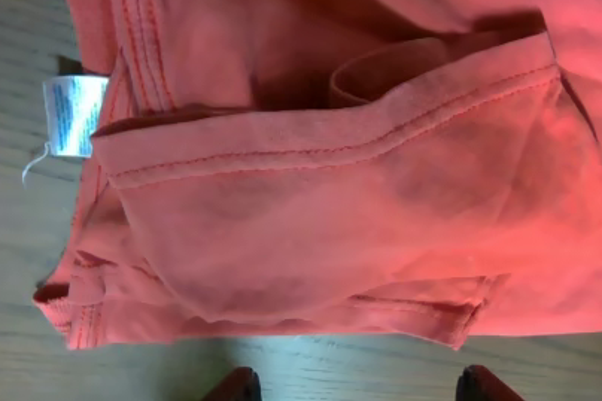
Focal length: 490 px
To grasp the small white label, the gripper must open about 18 millimetres.
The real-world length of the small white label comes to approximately 30 millimetres.
